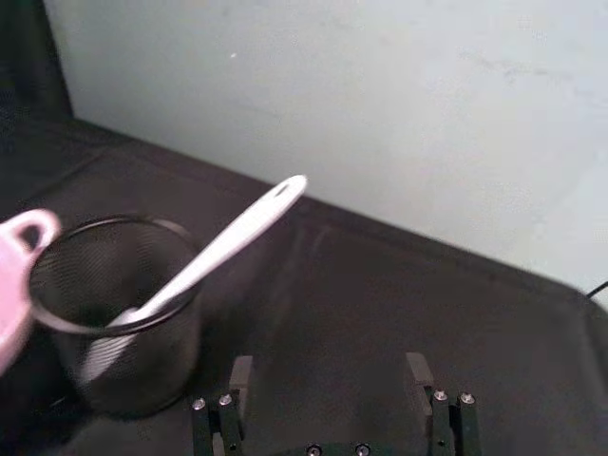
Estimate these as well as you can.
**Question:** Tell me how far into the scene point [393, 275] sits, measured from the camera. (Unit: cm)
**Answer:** 38.0 cm

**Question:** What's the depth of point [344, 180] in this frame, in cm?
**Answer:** 78.7 cm

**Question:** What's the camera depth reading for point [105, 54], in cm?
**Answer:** 78.2 cm

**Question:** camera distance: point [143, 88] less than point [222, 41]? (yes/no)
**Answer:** No

